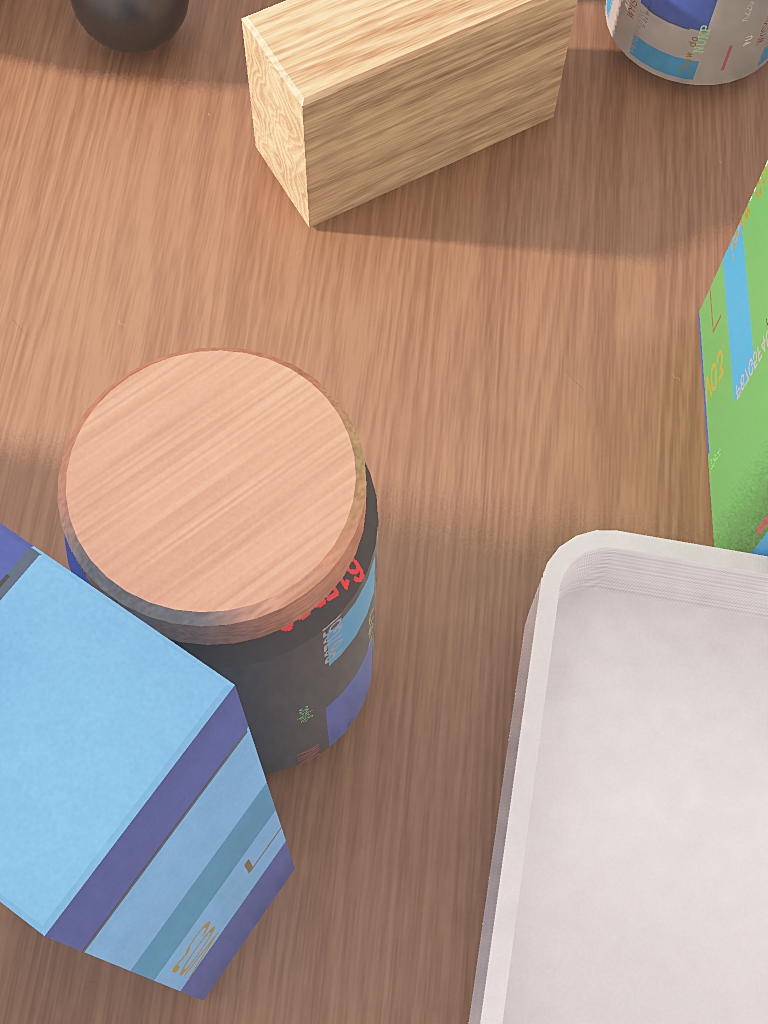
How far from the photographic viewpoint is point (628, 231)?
41.0 centimetres

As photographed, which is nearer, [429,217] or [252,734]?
[252,734]

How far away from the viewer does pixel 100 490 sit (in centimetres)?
23.5

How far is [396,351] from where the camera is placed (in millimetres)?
390

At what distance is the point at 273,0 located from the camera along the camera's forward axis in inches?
17.60

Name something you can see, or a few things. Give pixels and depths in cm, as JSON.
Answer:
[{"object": "block", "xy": [394, 88], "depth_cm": 37.0}]

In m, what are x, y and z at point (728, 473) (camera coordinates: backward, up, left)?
(-0.353, 0.011, -0.097)

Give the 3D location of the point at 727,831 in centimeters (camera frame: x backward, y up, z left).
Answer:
(-33.0, -8.4, -9.0)

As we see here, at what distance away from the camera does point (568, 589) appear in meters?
0.35

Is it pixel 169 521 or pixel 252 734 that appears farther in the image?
pixel 252 734

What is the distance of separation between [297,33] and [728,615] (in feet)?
0.68

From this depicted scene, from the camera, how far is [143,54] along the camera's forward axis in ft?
1.43

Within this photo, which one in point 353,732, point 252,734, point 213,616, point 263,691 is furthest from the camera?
point 353,732

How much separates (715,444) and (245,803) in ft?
0.67

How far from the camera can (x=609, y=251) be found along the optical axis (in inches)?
16.00

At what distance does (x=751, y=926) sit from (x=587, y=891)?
0.138 feet

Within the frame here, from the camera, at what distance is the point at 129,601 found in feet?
0.75

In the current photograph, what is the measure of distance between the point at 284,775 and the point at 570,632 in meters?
0.09
